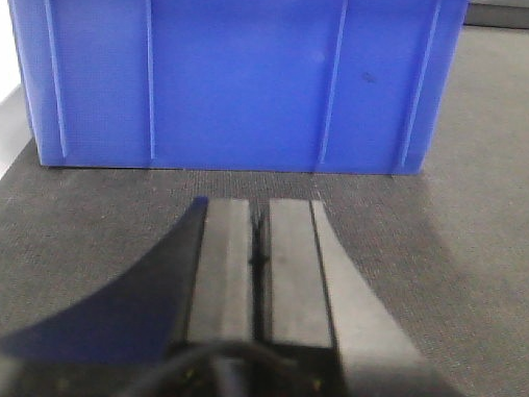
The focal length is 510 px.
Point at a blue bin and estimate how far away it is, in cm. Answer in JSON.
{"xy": [208, 42], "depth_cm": 37.2}
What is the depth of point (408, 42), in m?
0.382
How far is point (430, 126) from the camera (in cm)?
41.8
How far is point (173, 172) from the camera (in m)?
0.416
